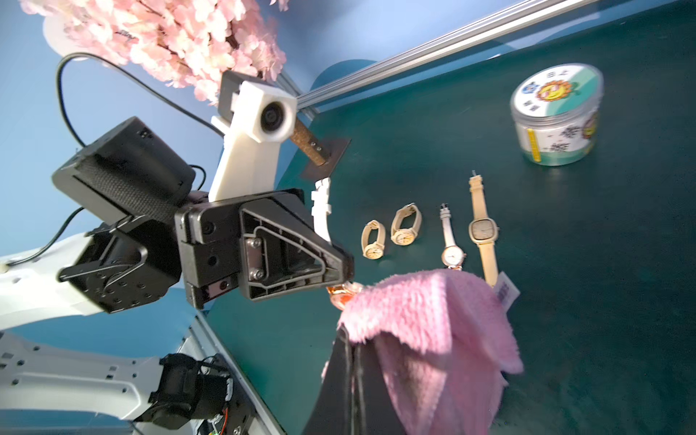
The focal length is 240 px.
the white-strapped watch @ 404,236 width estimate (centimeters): 5.0
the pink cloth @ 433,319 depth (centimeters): 8.4
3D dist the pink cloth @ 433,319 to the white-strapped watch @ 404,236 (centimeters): 32.4
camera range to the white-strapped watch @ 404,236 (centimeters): 40.1
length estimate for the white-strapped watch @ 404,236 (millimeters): 75
